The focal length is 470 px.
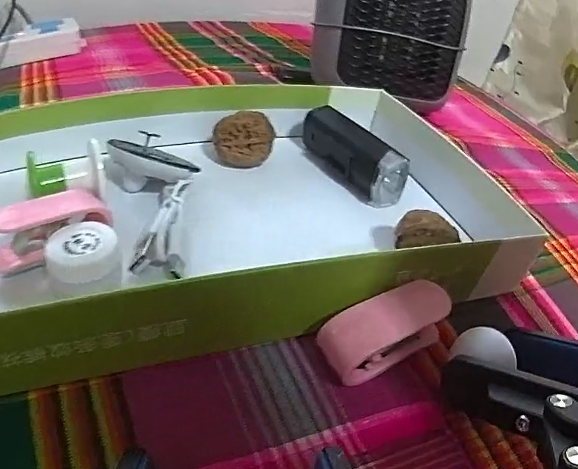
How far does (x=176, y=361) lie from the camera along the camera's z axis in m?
0.142

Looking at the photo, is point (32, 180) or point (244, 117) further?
point (244, 117)

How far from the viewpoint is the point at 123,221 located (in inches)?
7.56

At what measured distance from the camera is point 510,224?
0.668ft

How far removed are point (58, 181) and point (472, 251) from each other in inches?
6.33

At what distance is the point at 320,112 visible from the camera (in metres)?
0.254

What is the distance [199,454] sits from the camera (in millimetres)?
119

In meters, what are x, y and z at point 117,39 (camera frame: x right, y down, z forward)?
(-0.168, -0.213, 0.439)

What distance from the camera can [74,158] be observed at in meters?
0.229

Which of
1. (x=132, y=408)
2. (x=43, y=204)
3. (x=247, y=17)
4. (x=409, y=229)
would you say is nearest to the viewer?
(x=132, y=408)

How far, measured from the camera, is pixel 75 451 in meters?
0.111

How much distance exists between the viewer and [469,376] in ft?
0.451

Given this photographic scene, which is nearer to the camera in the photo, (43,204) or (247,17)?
(43,204)

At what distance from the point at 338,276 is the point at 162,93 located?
14.7cm

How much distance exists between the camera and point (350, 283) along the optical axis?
0.150m

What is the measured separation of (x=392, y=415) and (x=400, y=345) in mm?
24

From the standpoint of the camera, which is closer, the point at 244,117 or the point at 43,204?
the point at 43,204

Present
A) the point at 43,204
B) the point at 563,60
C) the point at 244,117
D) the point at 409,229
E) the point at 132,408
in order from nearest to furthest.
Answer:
the point at 132,408 < the point at 43,204 < the point at 409,229 < the point at 244,117 < the point at 563,60

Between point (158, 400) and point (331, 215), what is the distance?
12.3cm

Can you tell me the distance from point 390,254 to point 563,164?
331 mm

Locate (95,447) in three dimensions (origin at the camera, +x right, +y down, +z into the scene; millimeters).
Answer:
(-55, 59, 114)

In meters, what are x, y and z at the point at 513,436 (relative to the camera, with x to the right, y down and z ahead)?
(0.082, 0.066, 0.142)

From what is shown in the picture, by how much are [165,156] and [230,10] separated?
0.455 metres
